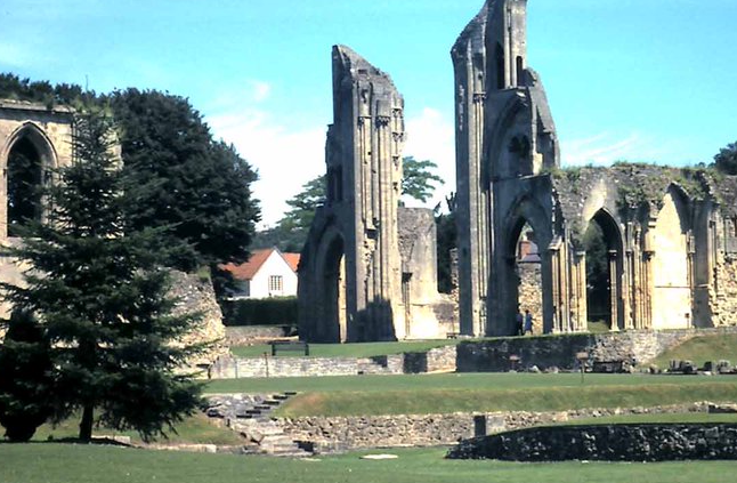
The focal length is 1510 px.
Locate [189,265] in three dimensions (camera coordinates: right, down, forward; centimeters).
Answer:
(-857, 115, 7232)

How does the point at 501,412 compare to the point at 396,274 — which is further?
the point at 396,274

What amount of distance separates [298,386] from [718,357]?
1510 cm

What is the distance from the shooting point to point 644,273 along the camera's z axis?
59701mm

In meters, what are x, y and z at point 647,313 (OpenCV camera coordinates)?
(11.07, 2.85, 59.83)

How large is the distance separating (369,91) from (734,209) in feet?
60.2

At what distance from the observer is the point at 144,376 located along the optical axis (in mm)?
26857

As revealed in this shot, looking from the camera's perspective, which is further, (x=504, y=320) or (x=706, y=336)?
(x=504, y=320)

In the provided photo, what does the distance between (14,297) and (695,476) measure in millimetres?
13652

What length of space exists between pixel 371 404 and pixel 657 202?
94.6 feet

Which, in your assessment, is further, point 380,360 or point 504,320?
point 504,320

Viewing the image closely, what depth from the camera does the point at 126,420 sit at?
27.3 meters

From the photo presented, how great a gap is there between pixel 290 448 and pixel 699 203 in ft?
117

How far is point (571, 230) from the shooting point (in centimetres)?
5716

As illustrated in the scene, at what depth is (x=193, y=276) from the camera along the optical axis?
4687 cm

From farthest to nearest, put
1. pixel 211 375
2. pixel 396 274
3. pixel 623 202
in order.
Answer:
pixel 396 274, pixel 623 202, pixel 211 375

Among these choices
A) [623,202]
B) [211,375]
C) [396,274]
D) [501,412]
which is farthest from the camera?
[396,274]

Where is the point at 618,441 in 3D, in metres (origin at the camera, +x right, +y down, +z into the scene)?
(4.57, 3.65, 27.47)

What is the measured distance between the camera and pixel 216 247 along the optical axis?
76.2 meters

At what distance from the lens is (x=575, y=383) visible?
126 ft

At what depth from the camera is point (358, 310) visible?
227ft

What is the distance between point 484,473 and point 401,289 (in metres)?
50.0

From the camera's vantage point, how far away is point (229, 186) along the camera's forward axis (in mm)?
76287
